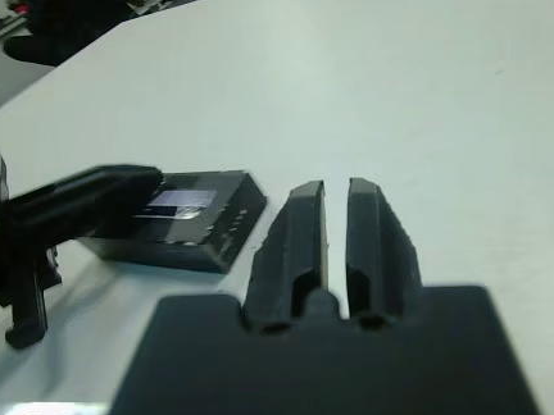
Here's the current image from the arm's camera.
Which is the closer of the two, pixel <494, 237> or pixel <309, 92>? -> Pixel <494, 237>
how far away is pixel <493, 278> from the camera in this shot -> 0.142 meters
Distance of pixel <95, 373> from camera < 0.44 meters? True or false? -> True
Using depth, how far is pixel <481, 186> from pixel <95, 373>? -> 0.211 meters
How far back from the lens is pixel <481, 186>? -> 0.174 meters
